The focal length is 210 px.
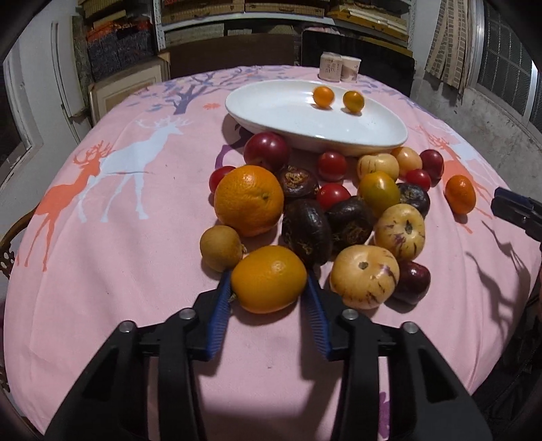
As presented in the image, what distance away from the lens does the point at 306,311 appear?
11.3cm

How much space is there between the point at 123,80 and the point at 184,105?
3.921ft

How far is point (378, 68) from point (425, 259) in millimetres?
1667

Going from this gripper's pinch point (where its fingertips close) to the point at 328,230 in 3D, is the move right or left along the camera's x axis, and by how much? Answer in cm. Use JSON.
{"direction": "right", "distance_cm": 3.3}

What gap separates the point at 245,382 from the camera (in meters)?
0.09

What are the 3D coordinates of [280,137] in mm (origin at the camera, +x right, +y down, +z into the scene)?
(11, -77, 176)

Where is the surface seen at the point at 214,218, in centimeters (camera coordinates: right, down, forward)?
(-4.1, -0.4, 15.9)

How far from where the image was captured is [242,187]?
0.12 metres

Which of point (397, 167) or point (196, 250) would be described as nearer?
point (196, 250)

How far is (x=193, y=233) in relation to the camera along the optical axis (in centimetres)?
14.9

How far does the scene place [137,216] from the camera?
0.514ft

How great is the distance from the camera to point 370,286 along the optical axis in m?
0.09

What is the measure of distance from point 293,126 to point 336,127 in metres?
0.06

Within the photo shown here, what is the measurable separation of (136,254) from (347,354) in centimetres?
14.8

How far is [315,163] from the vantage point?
20.3cm

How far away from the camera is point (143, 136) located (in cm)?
24.2

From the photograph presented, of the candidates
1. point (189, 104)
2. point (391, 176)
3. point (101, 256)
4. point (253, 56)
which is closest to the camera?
point (101, 256)

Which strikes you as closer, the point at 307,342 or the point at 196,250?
the point at 307,342

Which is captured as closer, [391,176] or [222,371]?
[222,371]

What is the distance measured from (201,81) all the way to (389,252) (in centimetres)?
61.7

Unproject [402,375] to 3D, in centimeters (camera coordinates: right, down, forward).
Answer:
(4.7, 5.2, 4.6)

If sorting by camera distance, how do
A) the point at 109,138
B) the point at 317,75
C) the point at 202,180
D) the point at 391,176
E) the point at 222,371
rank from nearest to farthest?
the point at 222,371 → the point at 391,176 → the point at 202,180 → the point at 109,138 → the point at 317,75

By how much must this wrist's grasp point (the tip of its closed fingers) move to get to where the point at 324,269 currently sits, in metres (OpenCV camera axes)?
(0.038, -0.005, 0.001)

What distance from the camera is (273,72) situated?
50.8 cm

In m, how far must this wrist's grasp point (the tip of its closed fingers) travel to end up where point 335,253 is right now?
0.05

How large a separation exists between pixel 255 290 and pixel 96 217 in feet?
0.58

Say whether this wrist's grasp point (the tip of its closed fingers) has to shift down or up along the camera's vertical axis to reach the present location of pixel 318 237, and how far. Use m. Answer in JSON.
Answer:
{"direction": "up", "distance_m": 0.027}
